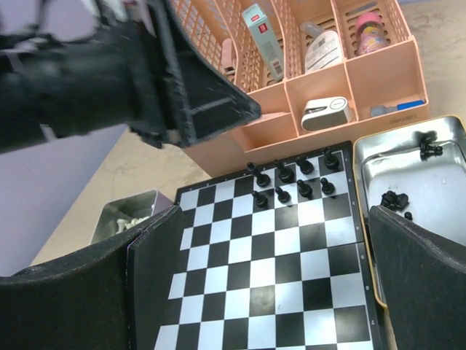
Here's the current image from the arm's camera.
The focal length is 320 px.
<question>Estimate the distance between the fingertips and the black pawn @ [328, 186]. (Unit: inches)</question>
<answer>9.5 inches</answer>
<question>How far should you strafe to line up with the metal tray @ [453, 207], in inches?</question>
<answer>Right by 7.2 inches</answer>
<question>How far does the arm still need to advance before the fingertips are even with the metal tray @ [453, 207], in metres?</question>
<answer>0.101 metres</answer>
